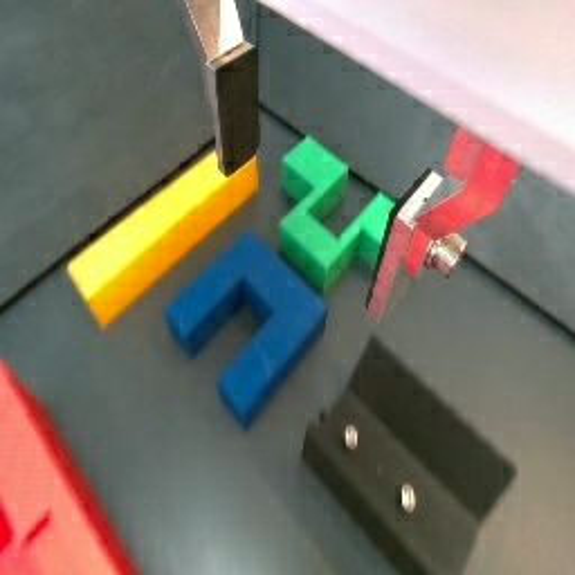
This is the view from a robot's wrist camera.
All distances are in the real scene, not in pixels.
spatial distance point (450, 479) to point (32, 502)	277 mm
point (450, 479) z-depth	257 mm
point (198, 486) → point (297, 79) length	378 mm
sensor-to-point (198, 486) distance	263 mm
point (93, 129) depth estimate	361 mm
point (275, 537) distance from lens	249 mm
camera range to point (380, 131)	407 mm
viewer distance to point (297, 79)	454 mm
